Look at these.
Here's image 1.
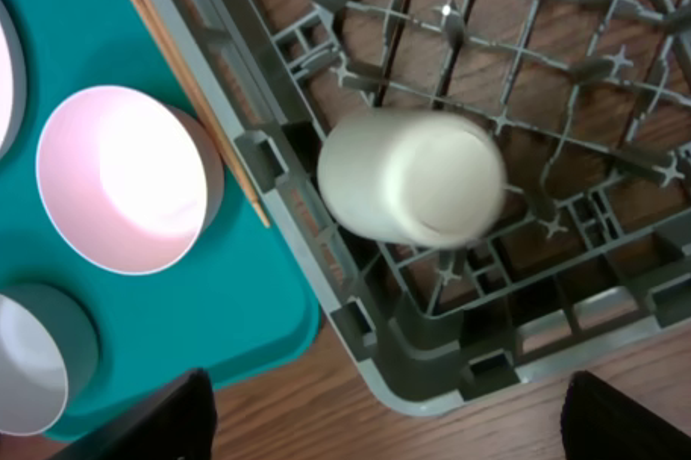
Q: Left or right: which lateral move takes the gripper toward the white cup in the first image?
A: left
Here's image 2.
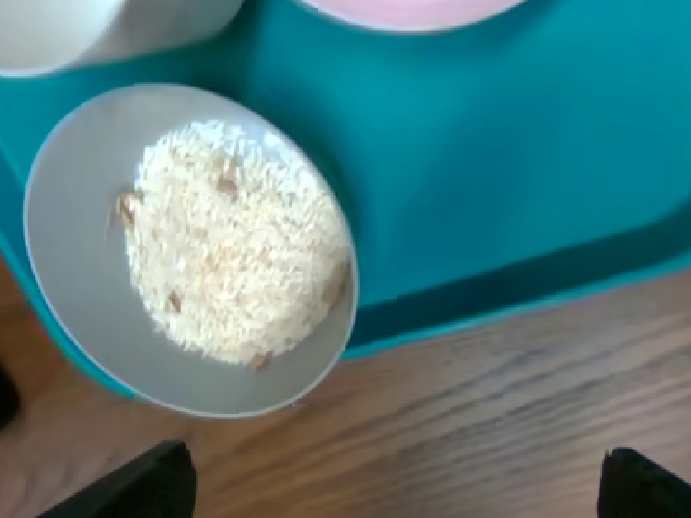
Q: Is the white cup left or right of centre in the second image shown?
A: left
